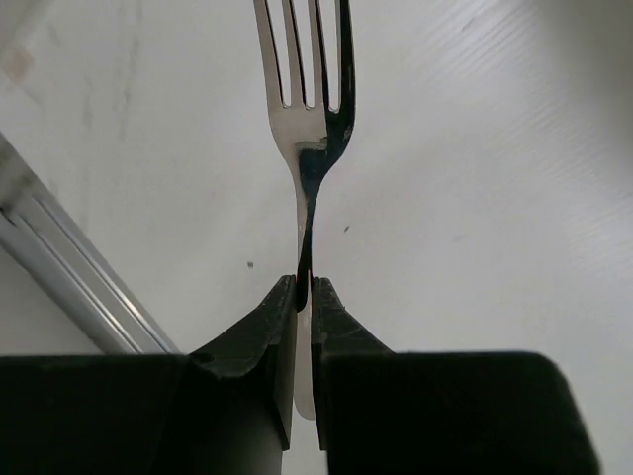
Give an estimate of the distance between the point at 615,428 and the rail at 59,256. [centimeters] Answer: 47.2
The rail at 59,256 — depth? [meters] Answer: 0.361
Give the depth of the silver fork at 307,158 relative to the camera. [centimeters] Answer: 11.7
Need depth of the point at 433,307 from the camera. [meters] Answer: 0.267
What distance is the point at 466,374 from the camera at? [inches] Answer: 1.3
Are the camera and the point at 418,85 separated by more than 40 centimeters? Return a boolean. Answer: false
